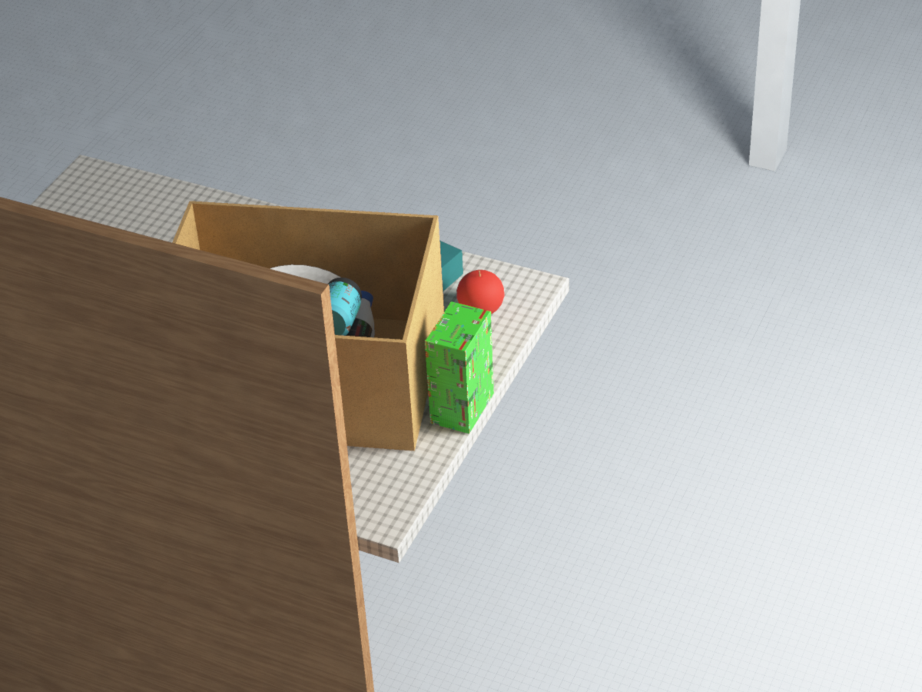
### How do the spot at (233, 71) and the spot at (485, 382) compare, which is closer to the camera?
the spot at (485, 382)

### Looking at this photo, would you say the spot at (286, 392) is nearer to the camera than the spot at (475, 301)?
yes

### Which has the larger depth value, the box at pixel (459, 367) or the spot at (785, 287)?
the spot at (785, 287)

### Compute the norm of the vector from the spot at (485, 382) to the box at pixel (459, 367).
about 0.4 feet

